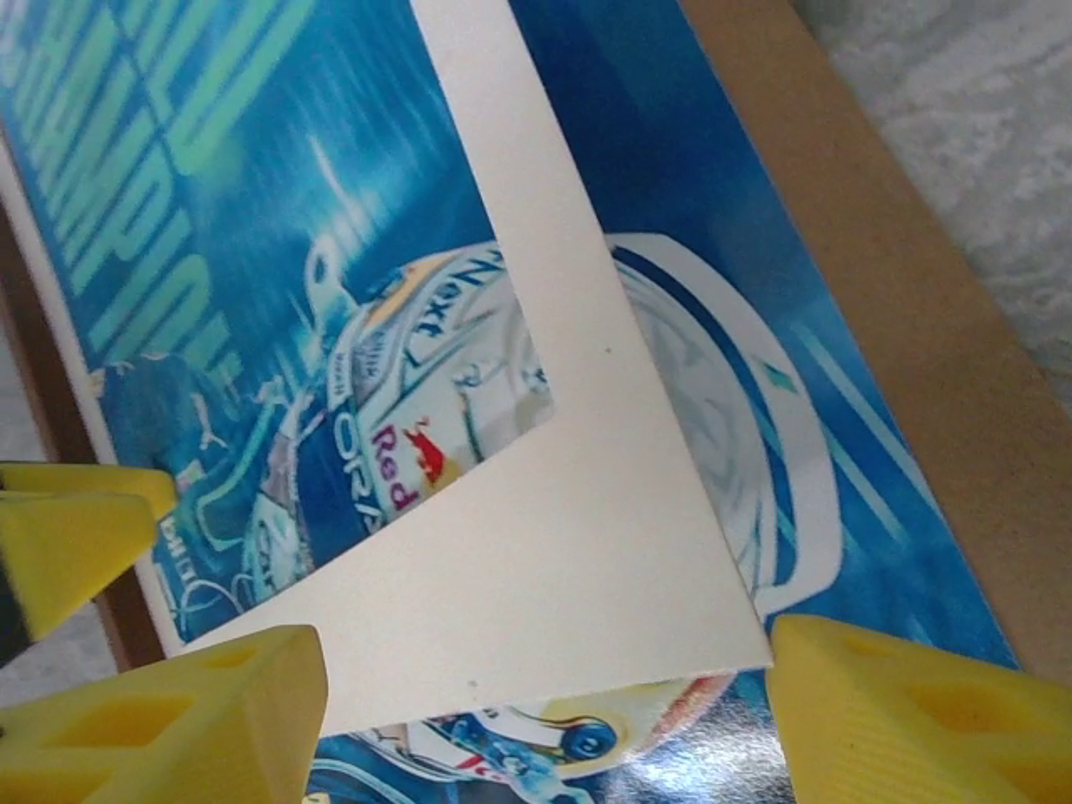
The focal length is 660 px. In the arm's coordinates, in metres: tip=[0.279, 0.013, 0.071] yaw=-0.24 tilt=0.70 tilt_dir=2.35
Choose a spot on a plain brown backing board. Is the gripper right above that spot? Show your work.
Plain brown backing board: at (871, 252)
Going straight down, the gripper lands at: (646, 582)
Gap right in the picture ≈ 0.032 m
Gap up in the picture ≈ 0.058 m
Picture right, in the arm's axes = (cos(yaw), sin(yaw)) = (cos(-0.24), sin(-0.24)) = (0.971, -0.238)
Picture up, in the arm's axes = (-sin(yaw), cos(yaw)) = (0.238, 0.971)
Move = gap right × picture right + gap up × picture up = 0.032 × (0.971, -0.238) + 0.058 × (0.238, 0.971) = (0.045, 0.049) m
New position = tip + move = (0.279, 0.013) + (0.045, 0.049) = (0.324, 0.062) m
Length of the move = √(0.045² + 0.049²) = 0.067 m
Lined up (within 0.02 m)? 0.067 ≥ 0.02, so no
